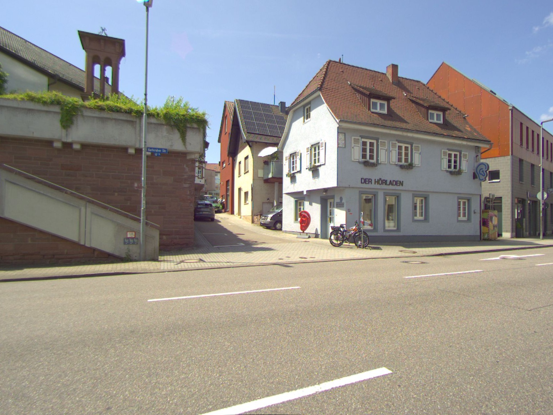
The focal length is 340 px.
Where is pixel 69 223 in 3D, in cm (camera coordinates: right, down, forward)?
(-629, 46, 1018)

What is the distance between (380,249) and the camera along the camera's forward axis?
48.4 ft

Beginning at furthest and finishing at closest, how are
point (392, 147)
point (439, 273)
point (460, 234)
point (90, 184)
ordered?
point (460, 234)
point (392, 147)
point (90, 184)
point (439, 273)

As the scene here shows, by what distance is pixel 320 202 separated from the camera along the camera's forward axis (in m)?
19.1

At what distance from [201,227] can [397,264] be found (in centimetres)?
1469

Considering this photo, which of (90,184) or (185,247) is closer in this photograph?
(90,184)

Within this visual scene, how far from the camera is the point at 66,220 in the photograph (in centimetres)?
1015

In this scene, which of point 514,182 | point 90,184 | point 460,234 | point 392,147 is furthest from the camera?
point 514,182

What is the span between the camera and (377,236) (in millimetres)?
18002

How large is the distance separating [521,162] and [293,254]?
1005 inches

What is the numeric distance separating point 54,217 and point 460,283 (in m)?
10.9

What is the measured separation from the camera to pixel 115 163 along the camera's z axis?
1331cm

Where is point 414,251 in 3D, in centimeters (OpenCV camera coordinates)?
(584, 179, 1455)

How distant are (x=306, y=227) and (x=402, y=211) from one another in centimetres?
532

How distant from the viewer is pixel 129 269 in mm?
9189

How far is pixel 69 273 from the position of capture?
8.57 m

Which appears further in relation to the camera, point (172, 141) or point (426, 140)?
point (426, 140)

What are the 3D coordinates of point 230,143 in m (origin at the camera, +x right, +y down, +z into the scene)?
(-4.81, -6.32, 35.10)

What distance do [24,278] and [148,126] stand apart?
23.7ft

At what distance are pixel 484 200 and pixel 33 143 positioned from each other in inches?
1005

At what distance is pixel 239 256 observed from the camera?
11.7 m

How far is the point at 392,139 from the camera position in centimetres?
1827

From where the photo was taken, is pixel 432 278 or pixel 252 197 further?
pixel 252 197
